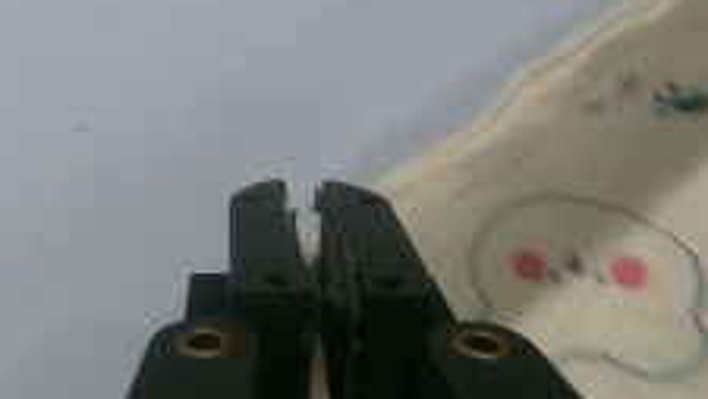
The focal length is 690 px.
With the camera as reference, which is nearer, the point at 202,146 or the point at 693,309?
the point at 693,309

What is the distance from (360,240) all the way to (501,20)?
154 mm

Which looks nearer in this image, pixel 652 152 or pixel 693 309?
pixel 693 309

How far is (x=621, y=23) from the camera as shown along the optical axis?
0.216 metres

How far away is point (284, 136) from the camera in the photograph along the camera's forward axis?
0.197 meters

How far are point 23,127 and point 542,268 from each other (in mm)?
150

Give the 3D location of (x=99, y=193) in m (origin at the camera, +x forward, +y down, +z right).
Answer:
(0.182, -0.002, -0.070)

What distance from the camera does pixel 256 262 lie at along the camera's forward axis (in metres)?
0.091

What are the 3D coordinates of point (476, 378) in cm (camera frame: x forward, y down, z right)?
(7.2, 1.9, 1.3)

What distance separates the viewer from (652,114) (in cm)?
19.8

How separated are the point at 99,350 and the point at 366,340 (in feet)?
0.309

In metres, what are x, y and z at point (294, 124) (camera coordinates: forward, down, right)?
(0.201, -0.022, -0.018)

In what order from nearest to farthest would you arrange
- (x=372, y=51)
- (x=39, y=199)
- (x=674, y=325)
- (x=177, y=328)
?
1. (x=177, y=328)
2. (x=674, y=325)
3. (x=39, y=199)
4. (x=372, y=51)

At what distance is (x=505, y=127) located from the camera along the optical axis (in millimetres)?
190

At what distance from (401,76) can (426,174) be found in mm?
45

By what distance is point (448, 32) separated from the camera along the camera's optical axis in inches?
8.93

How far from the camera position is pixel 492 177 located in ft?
0.593

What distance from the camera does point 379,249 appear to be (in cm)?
9.5

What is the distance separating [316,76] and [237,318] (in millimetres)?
139

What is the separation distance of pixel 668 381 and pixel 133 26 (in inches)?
7.29

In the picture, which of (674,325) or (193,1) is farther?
(193,1)

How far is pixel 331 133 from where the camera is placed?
0.199 meters

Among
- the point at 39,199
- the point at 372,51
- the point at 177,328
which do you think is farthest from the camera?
the point at 372,51
